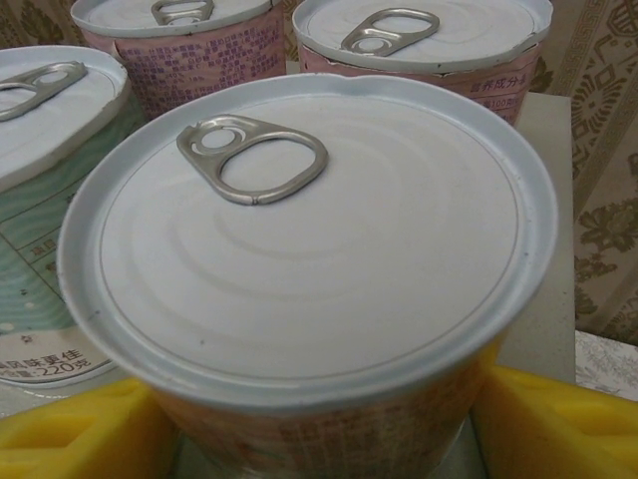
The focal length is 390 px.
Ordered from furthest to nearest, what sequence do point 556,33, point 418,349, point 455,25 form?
1. point 556,33
2. point 455,25
3. point 418,349

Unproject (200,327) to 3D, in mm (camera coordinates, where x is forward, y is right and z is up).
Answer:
(46, -14, -10)

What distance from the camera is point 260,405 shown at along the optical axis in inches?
1.55

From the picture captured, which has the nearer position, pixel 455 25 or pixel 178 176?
pixel 178 176

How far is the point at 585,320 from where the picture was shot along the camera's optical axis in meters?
0.49

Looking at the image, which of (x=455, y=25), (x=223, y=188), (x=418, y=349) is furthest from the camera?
(x=455, y=25)

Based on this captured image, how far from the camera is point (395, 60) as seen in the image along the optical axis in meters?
0.09

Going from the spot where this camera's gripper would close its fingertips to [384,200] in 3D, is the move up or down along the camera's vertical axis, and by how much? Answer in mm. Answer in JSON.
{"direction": "up", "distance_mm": 41}

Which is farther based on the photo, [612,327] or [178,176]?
[612,327]

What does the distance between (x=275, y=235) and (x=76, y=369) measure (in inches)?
3.31

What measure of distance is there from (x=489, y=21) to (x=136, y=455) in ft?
0.43

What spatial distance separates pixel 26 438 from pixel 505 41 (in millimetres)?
130

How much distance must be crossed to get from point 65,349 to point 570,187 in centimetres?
17.5

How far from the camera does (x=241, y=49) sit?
12.6 cm

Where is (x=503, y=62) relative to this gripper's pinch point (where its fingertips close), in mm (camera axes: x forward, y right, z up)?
(0, 43, 78)

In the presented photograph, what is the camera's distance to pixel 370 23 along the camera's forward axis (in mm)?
111

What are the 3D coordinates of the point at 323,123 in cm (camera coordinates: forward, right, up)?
(7.5, 0.0, 2.2)

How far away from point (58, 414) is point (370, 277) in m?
0.07

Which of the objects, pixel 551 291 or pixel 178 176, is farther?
pixel 551 291

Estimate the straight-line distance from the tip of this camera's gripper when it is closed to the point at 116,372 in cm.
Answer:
6.1

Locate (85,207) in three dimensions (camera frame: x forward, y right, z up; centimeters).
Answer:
(6.1, -3.8, 0.5)

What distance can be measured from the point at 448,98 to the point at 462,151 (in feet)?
0.05

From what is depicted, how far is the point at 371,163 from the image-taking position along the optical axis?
2.57 inches

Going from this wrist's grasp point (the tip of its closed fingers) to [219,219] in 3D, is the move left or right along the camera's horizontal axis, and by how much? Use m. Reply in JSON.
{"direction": "left", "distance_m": 0.017}

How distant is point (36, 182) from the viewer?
0.07 meters

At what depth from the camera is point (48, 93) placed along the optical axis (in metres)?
0.09

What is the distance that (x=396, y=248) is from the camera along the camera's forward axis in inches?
2.01
